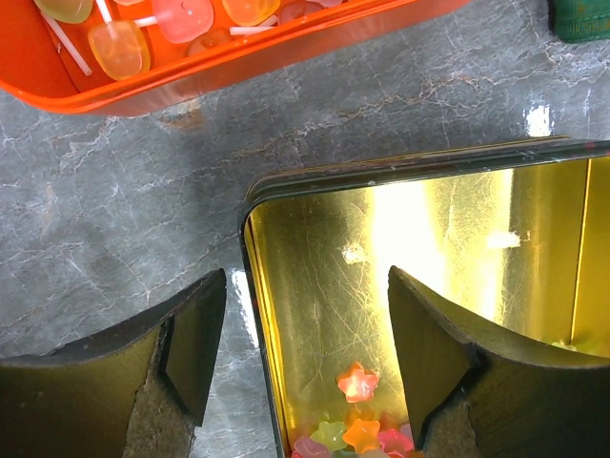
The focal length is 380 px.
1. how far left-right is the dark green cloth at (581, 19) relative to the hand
Something like 0.115 metres right.
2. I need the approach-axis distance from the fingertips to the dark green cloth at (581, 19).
About 0.085 metres along the axis.
